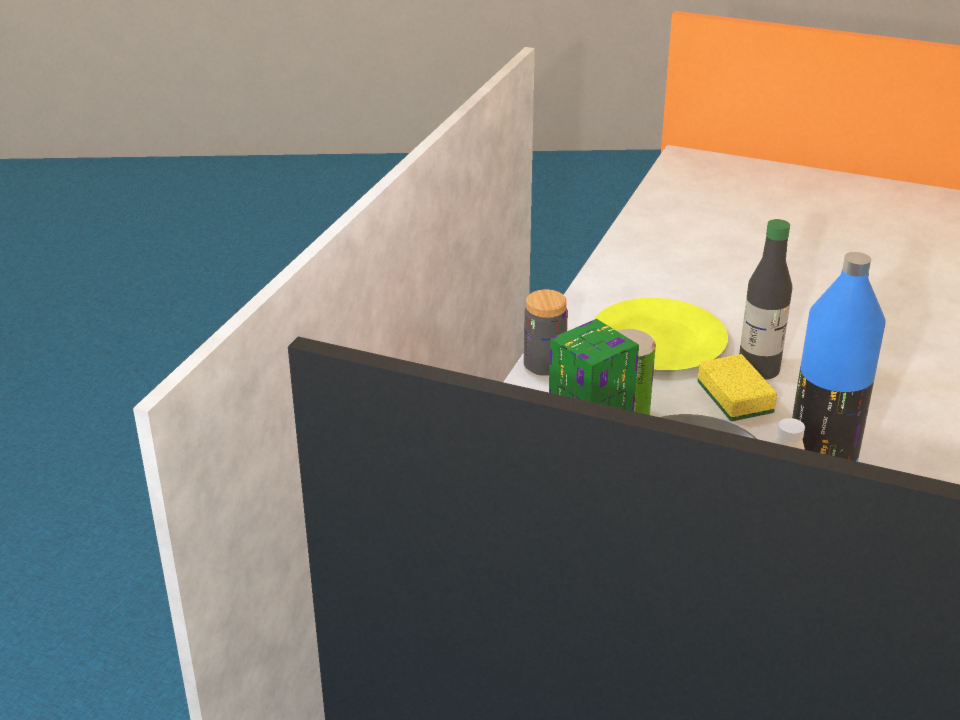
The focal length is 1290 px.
distance from camera to the jar at pixel [542, 327]? I need it in cm. A rough figure will do. Answer: The depth of the jar at pixel [542, 327] is 178 cm.
which is nearer, the plate at pixel [671, 330] or the bottle at pixel [840, 362] Answer: Of the bottle at pixel [840, 362] and the plate at pixel [671, 330], the one nearer the lens is the bottle.
is the spot at pixel [844, 593] behind the spot at pixel [840, 376] depth-wise
Reply YES or NO. Answer: NO.
Is the spot at pixel [552, 325] more remote from the camera than the spot at pixel [846, 396]? Reply YES or NO. Answer: YES.
Give an estimate of the distance between the jar at pixel [542, 327] and the bottle at pixel [840, 362]. I need it in cm. A rough figure will do. Answer: From the jar at pixel [542, 327] to the bottle at pixel [840, 362] it is 44 cm.
More than 110 cm between the camera and the spot at pixel [575, 334]? Reply YES or NO. Answer: YES.
Which has the lower depth value, the spot at pixel [117, 10] or the spot at pixel [237, 474]? Answer: Checking the spot at pixel [117, 10] against the spot at pixel [237, 474], the one with less depth is the spot at pixel [237, 474].
